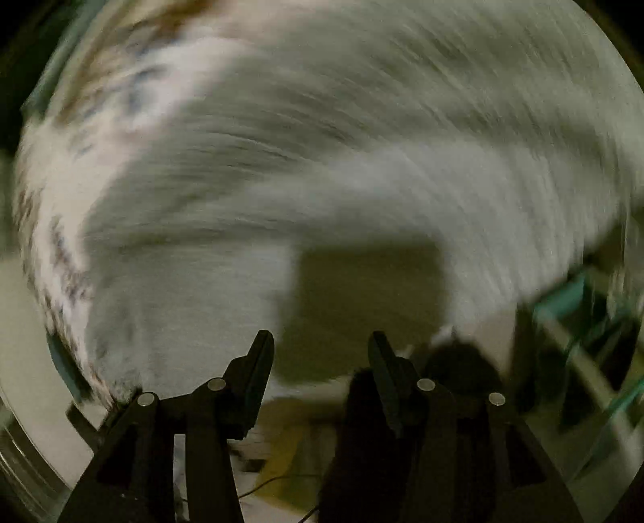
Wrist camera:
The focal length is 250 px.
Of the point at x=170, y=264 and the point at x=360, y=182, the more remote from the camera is the point at x=170, y=264.
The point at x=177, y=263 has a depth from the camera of 20.9 cm.
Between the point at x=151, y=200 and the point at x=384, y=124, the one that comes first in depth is the point at x=384, y=124.
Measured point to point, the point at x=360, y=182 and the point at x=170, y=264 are 19.0 cm apart.
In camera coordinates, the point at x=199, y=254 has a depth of 20.2 cm.
